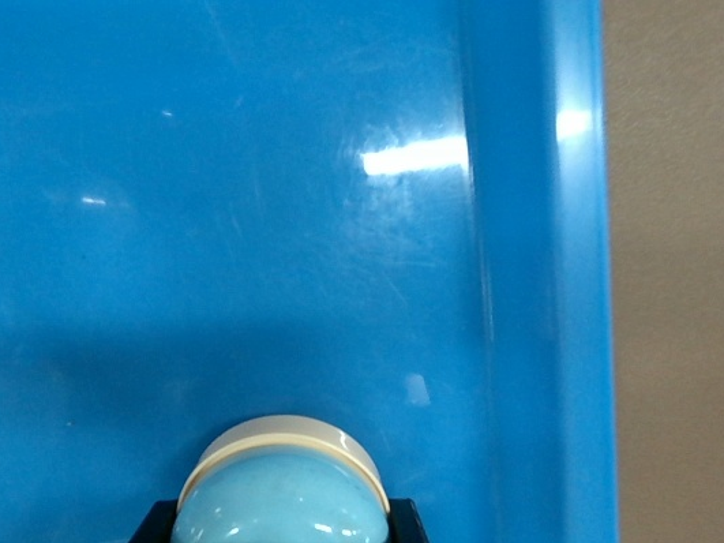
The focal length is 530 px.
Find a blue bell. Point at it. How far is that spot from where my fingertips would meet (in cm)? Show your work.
Where the fingertips would meet: pixel (283, 521), depth ≈ 16.4 cm
Blue bell: pixel (281, 540), depth ≈ 11.8 cm
Ahead = object depth - fingertip depth = 11.8 - 16.4 = -4.6 cm
Right of the fingertips ≈ 0.3 cm
Down from the fingertips ≈ -1.2 cm
Total distance = sqrt(ahead^2 + right^2 + down^2) = sqrt((-4.6)^2 + 0.3^2 + (-1.2)^2) = 4.8 cm
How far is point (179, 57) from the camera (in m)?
0.152
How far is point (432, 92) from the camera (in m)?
0.152
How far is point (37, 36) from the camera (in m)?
0.151
